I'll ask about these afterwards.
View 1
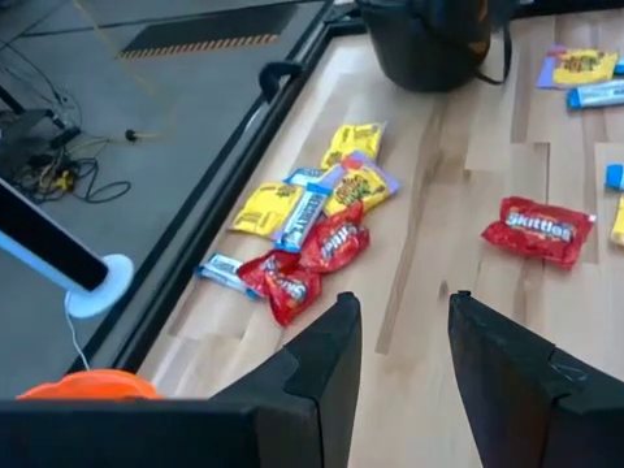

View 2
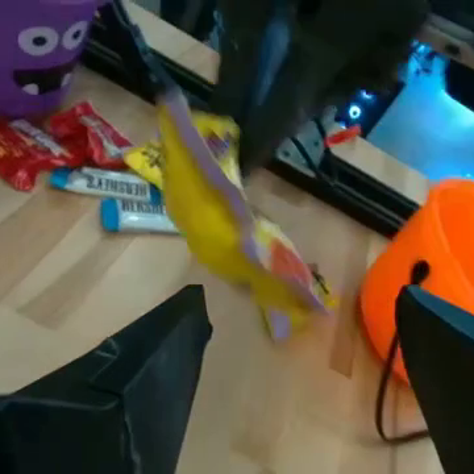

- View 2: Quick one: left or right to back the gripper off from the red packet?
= right
